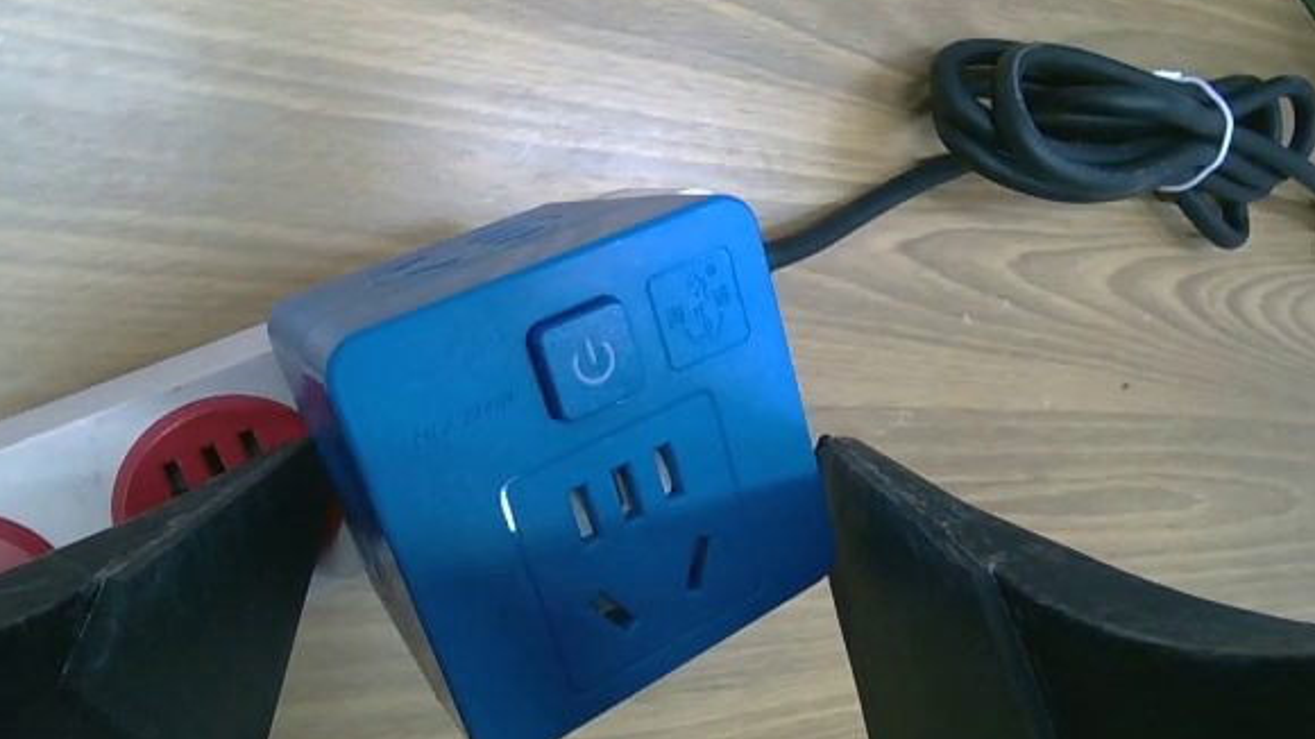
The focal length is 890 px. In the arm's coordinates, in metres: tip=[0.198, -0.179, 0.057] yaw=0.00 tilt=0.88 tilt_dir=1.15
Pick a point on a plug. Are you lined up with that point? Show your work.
Plug: pixel (549, 402)
Where the gripper would land if lowered straight down: (570, 456)
Gap right in the image ≈ -0.019 m
Gap up in the image ≈ 0.016 m
Image right, in the arm's axes = (cos(yaw), sin(yaw)) = (cos(0.00), sin(0.00)) = (1.000, 0.000)
Image up, in the arm's axes = (-sin(yaw), cos(yaw)) = (0.000, 1.000)
Move = gap right · image right + gap up · image up = -0.019 · (1.000, 0.000) + 0.016 · (0.000, 1.000) = (-0.019, 0.016) m
Target = tip + move = (0.198, -0.179) + (-0.019, 0.016) = (0.179, -0.163) m
Distance to move = √((-0.019)² + 0.016²) = 0.025 m
Lined up (within 0.02 m)? 0.025 ≥ 0.02, so no
